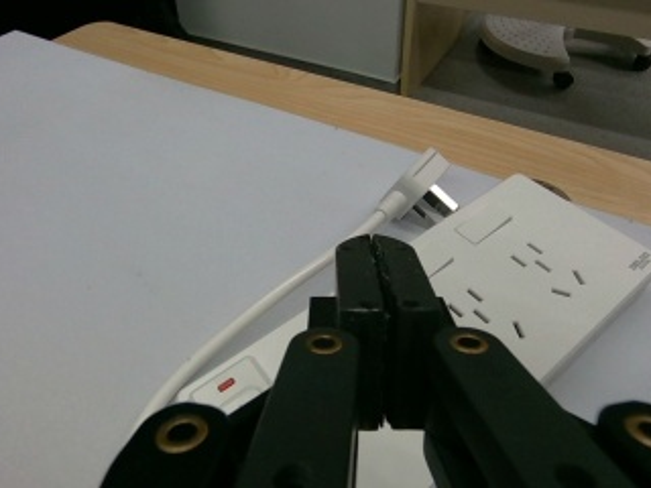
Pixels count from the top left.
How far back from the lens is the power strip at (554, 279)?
About 0.200 meters.
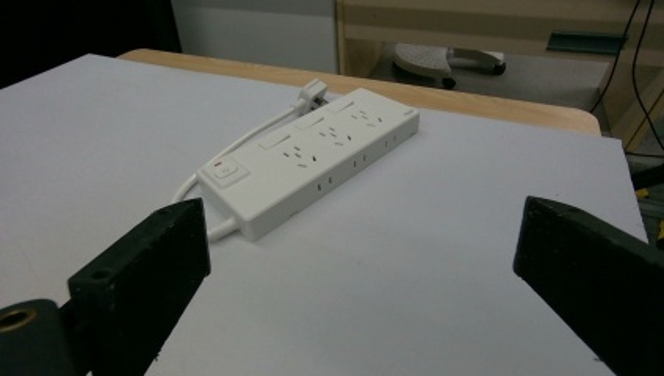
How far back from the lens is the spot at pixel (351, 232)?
About 0.267 meters.
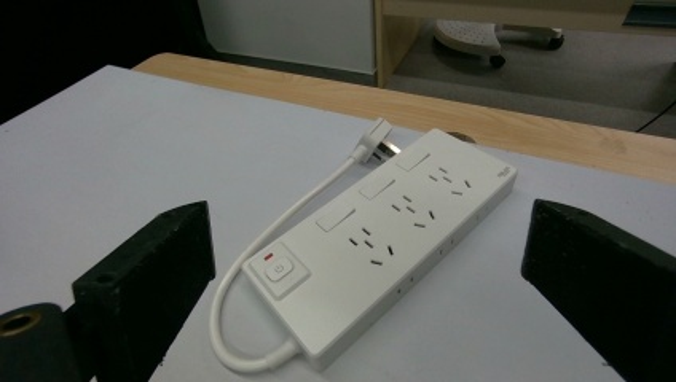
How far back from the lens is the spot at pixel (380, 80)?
About 1.553 meters.
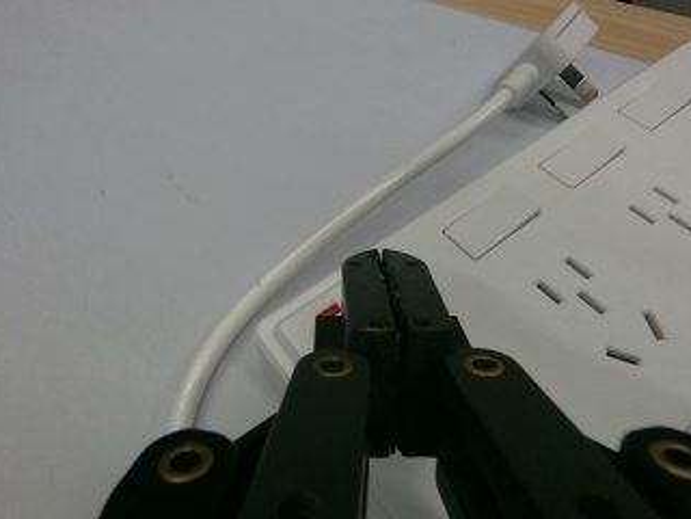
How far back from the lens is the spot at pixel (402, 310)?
About 0.080 meters.
